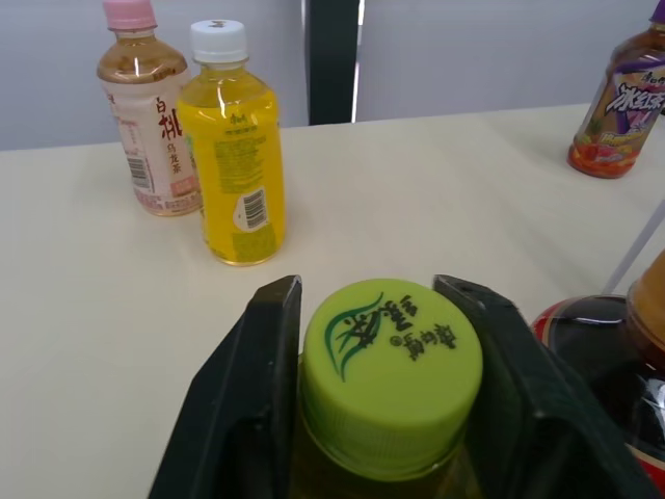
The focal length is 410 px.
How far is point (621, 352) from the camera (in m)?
0.103
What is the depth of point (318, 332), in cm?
7.2
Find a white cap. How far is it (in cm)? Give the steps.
Position in the image: (218, 38)
Endpoints: (191, 41), (246, 41)
Apparent span = 246 − 191 = 55 px
Real span ≈ 3.0 cm
Depth = focal length × real span / apparent span = 410 × 3.0 / 55 = 22.4 cm
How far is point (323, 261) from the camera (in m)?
0.316
